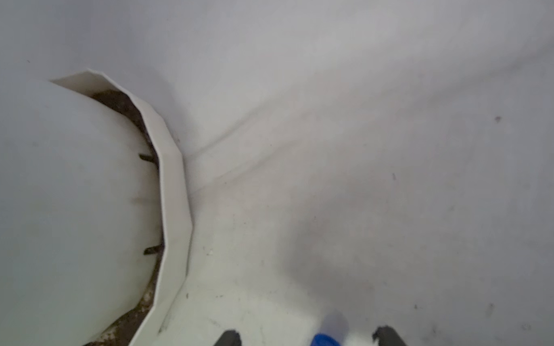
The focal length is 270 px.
What depth would a depth sensor at the camera report for the surface at (507, 177)? The surface at (507, 177) lies at roughly 3.4 inches from the camera.
The surface at (208, 95) — depth? The distance between the lens and the surface at (208, 95) is 5.9 inches.
What depth would a depth sensor at the camera report for the surface at (34, 264)? The picture puts the surface at (34, 264) at a depth of 4.0 inches.
